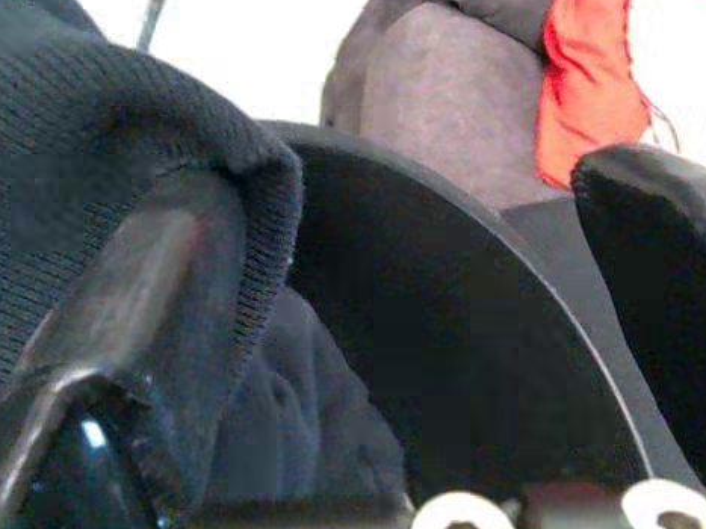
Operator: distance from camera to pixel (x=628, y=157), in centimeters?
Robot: Pixel (x=628, y=157) sits about 8.5 cm away.
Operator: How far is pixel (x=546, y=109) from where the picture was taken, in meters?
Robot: Close to 0.770 m.
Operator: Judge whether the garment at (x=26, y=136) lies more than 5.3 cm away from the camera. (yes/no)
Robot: Yes.
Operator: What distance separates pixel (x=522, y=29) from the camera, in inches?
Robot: 31.8 in.
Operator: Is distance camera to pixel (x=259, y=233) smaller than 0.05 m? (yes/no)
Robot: No.
